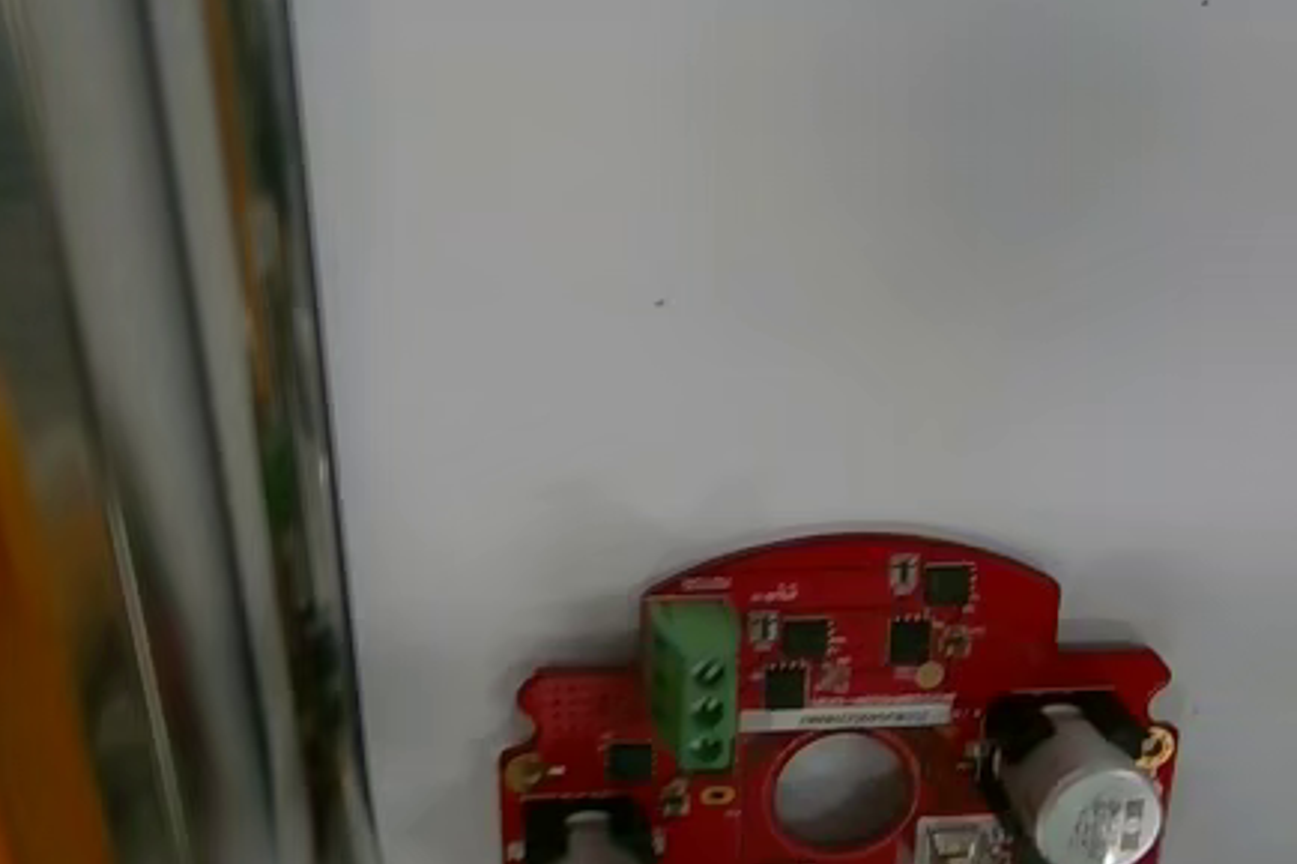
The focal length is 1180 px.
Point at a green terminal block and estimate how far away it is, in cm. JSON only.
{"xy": [691, 665], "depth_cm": 13.7}
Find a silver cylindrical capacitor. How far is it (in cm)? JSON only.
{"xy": [1074, 799], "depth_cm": 13.9}
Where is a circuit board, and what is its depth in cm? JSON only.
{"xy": [676, 832], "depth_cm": 15.7}
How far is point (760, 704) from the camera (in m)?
0.15
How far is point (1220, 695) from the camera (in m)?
0.16
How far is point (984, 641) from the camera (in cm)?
15.1
